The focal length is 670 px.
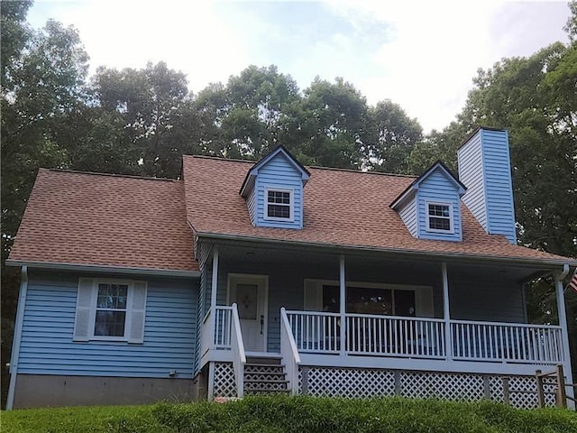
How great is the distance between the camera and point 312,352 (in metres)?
13.4

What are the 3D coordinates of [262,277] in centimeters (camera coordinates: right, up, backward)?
(-60, -143, -1573)

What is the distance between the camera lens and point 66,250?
15.1 m

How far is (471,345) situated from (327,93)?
22.3 meters

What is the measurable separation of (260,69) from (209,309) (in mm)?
25899

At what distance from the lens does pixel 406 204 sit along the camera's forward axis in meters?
17.4

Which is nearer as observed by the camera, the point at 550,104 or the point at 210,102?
the point at 550,104

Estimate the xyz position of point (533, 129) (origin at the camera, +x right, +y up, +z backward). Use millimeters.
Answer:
(9167, 3258, -25062)

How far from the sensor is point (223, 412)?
9750mm

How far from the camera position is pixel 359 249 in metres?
14.1

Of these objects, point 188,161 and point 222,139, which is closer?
point 188,161

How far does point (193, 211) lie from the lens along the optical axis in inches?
631

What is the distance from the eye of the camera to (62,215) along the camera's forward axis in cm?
1655

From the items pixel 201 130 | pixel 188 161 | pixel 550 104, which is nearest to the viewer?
pixel 188 161

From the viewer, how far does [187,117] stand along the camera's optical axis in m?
31.2

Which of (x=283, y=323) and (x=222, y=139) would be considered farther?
(x=222, y=139)

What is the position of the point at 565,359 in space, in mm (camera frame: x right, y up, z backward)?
(6049, -3118, -14602)

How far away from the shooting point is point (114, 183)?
61.6 ft

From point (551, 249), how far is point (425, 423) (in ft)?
57.1

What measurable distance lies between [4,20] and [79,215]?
291 inches

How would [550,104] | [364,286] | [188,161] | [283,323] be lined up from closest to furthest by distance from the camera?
[283,323], [364,286], [188,161], [550,104]

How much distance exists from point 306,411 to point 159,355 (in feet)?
19.4

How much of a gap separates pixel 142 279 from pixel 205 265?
152 centimetres
